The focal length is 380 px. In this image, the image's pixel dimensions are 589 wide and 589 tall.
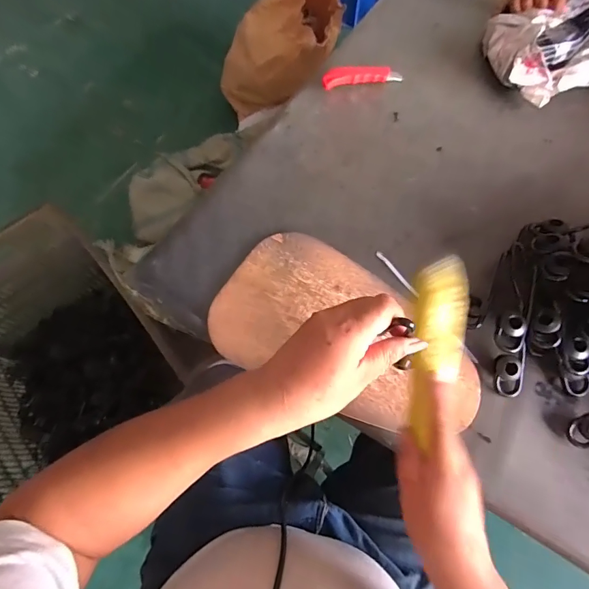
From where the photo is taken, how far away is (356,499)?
549mm

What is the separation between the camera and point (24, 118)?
1834 mm

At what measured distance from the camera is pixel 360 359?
295 millimetres

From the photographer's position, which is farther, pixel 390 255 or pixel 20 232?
pixel 20 232

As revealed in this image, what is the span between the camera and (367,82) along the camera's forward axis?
694 mm

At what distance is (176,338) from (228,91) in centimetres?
118.6

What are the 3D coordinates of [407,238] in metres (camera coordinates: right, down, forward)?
(0.171, -0.085, 0.572)

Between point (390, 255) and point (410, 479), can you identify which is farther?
point (390, 255)

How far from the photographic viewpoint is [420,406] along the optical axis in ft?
1.236

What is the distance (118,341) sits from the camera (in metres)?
1.024

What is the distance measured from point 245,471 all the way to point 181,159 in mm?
1036

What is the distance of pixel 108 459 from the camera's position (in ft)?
0.976

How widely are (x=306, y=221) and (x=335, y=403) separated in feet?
1.147

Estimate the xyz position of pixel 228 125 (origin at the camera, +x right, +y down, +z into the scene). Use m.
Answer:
(-0.284, -0.728, 1.634)

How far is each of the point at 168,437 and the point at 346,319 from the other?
6.52 inches

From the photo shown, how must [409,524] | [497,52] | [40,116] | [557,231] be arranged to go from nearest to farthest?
1. [409,524]
2. [557,231]
3. [497,52]
4. [40,116]

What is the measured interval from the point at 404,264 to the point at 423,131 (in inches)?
10.40

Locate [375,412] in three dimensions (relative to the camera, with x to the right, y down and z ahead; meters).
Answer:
(0.100, 0.145, 0.464)

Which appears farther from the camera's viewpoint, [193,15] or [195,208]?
[193,15]

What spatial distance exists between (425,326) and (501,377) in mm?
161

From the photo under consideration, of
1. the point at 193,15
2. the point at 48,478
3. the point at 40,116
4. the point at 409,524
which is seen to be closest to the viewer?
the point at 48,478

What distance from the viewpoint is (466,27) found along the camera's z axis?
762 millimetres

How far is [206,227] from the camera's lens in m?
0.556
